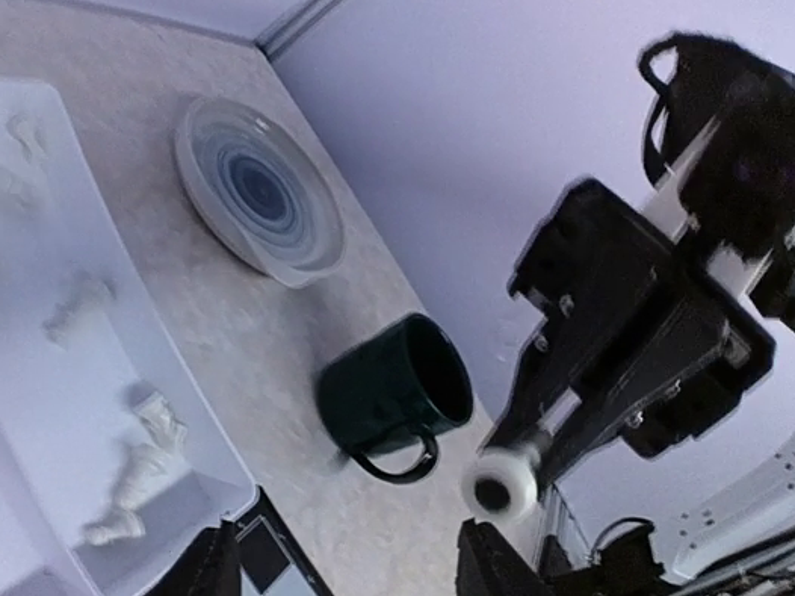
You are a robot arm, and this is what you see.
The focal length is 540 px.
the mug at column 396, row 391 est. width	11 cm
